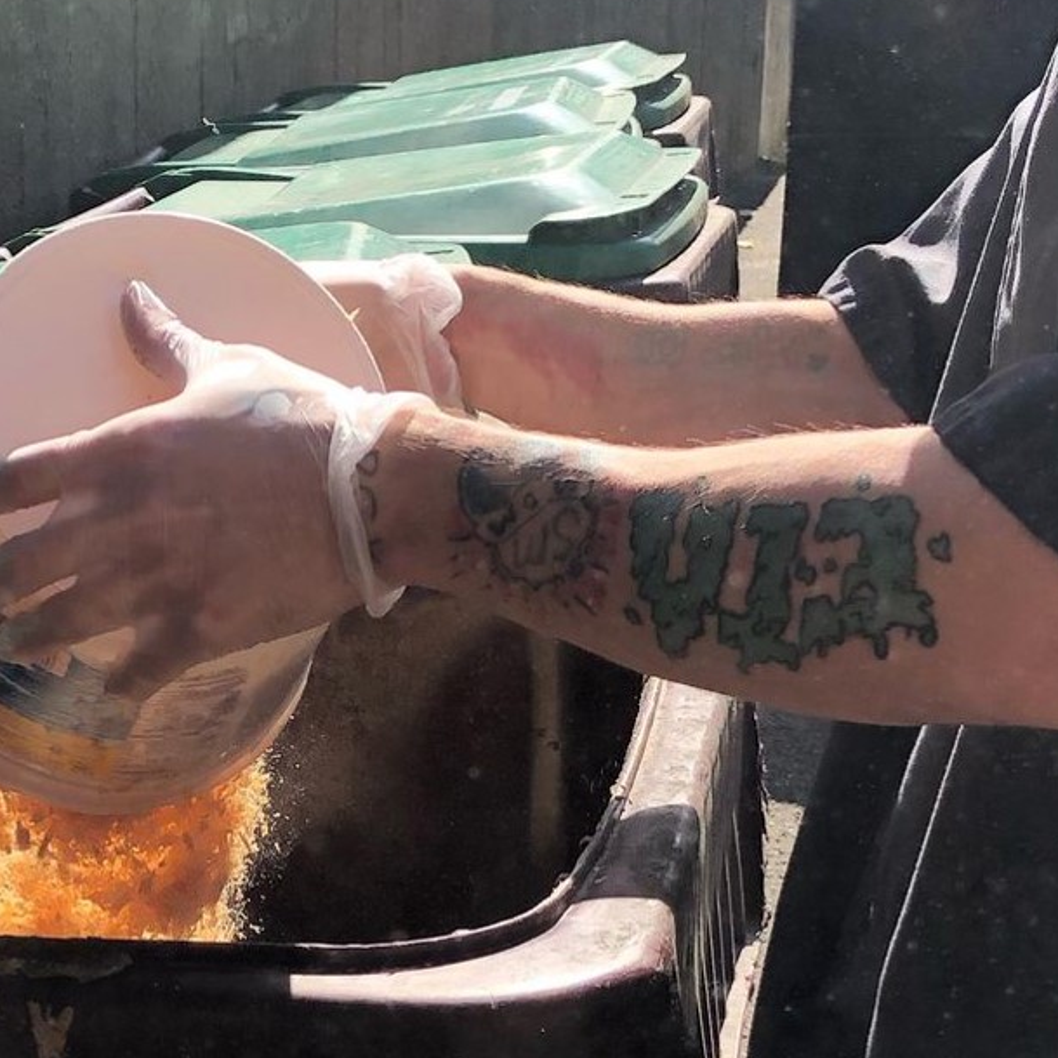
(1) Checking: how far is the green bin lid at (383, 131) from my camera right now in m?
Solution: 3.13
(2) How far is the clear latex glove at (179, 513) from me, looking through this camera in m?
Solution: 1.38
